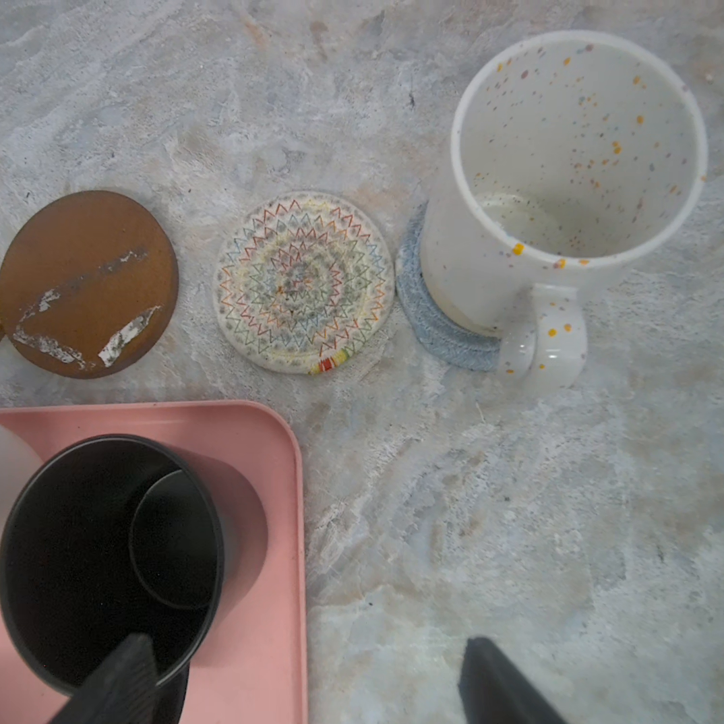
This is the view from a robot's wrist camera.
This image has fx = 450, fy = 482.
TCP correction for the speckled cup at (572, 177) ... right by 5.1 inches and up by 3.2 inches
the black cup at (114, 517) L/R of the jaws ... left
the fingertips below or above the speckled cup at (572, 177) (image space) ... below
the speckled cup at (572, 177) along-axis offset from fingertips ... 7.5 inches
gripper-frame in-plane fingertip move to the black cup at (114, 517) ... left by 4.0 inches and down by 2.4 inches
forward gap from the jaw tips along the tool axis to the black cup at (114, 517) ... 4.6 inches
